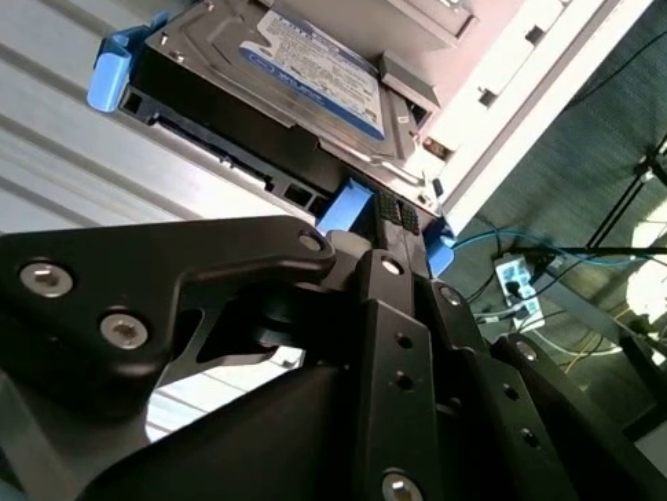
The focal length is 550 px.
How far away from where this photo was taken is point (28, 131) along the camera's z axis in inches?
12.79

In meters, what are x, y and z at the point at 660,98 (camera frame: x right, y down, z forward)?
(0.689, -0.320, 1.127)

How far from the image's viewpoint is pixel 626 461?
0.307ft

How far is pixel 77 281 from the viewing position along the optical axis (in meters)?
0.076

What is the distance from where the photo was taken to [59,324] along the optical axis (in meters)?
0.069

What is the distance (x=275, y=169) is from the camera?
6.60 inches

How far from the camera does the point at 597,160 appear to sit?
1.200 m

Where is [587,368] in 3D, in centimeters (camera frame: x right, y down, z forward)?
(71.8, 33.2, 150.0)

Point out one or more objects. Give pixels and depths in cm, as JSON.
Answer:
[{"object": "disk", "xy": [282, 72], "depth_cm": 19.1}]

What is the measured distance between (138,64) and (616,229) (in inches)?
53.17

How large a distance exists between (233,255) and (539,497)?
0.062 m

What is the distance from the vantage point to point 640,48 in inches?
42.43

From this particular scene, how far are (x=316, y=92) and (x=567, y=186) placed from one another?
117.7 centimetres

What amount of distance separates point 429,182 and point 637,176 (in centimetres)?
121.9

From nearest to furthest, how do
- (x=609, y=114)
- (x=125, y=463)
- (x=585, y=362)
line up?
1. (x=125, y=463)
2. (x=609, y=114)
3. (x=585, y=362)

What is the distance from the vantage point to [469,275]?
136.4 cm

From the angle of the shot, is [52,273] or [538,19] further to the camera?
[538,19]

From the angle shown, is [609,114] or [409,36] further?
[609,114]
